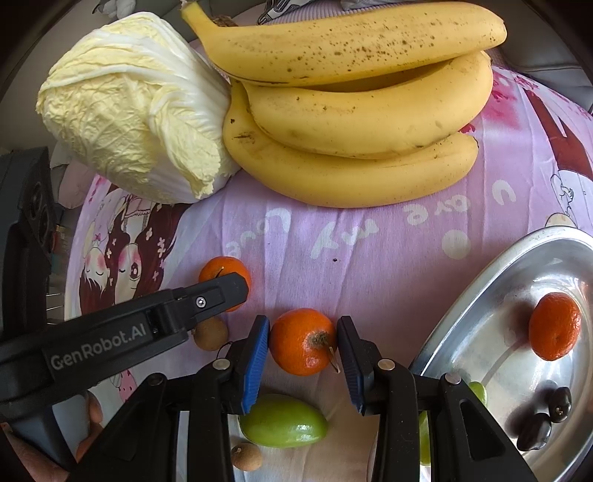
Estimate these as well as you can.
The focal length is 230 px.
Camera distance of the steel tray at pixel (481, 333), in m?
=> 0.097
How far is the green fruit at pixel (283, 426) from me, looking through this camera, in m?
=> 0.103
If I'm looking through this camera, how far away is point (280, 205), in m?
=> 0.156
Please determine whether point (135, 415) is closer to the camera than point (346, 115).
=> Yes
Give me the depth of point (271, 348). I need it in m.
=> 0.114
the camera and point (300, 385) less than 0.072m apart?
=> No
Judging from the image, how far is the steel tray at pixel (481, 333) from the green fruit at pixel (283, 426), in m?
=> 0.126
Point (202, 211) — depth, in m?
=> 0.184
